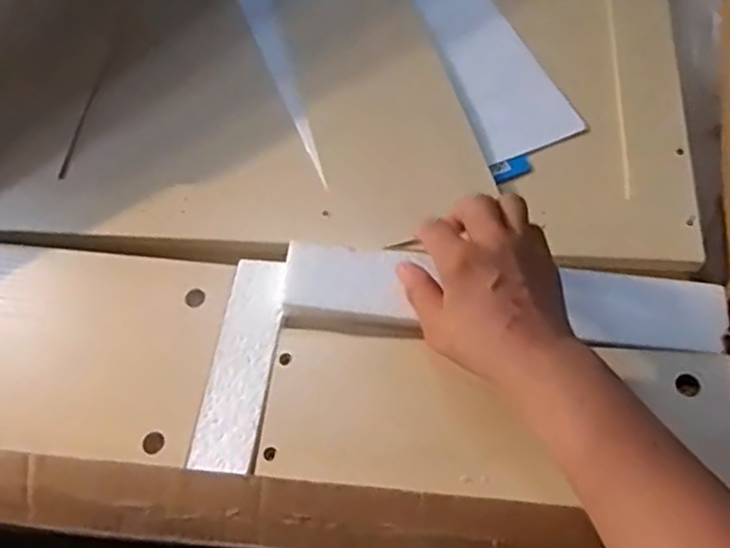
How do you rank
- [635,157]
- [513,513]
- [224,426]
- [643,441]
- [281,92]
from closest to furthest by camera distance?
[643,441]
[513,513]
[224,426]
[635,157]
[281,92]

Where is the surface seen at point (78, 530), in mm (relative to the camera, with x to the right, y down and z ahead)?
(-170, 152, 407)

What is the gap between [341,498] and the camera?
38.1cm

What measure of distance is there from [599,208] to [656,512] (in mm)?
248

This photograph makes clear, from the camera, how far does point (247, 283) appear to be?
49.5 cm

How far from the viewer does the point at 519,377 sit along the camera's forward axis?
1.176 ft

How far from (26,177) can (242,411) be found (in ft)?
0.933

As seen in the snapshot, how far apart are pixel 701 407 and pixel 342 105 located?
1.164ft

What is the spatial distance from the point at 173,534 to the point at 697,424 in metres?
0.323

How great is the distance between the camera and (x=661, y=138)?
526mm

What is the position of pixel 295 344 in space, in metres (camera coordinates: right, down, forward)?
(-0.047, 0.048, 0.470)

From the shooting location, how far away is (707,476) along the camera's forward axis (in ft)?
1.045

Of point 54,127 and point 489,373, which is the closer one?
point 489,373

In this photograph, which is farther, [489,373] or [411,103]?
[411,103]

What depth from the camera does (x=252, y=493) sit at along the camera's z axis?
0.388 m

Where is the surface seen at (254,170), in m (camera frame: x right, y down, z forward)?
(-0.089, -0.083, 0.548)

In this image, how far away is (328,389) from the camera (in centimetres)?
45.4

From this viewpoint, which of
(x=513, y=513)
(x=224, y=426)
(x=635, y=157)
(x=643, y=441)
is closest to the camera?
(x=643, y=441)

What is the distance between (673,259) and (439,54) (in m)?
0.264

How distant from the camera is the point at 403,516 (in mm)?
376

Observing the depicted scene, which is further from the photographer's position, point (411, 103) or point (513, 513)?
point (411, 103)

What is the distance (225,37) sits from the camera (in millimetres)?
614
